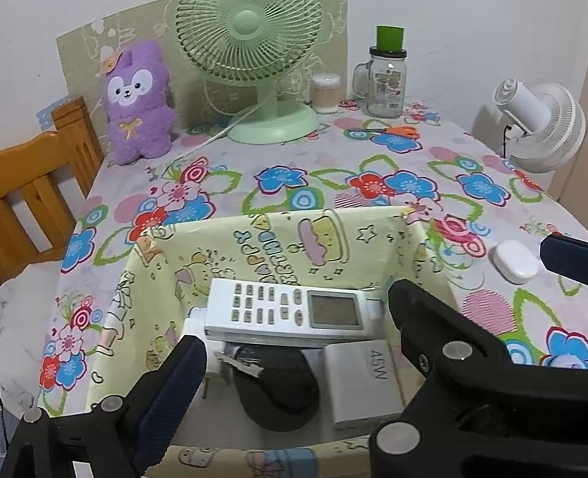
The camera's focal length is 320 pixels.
The distance between the lens and the white charger block near (361, 384) is 17.9 cm.
The distance between the lens and pixel (353, 396) is 17.4 cm.
The distance between the lens and the yellow fabric box near (267, 230) is 21.2 cm.
The distance between the lens and the white remote near (287, 310) is 21.8 cm.
The distance between the lens and pixel (222, 230) is 20.9 cm.
The distance between the lens and pixel (447, 247) is 30.8 cm.
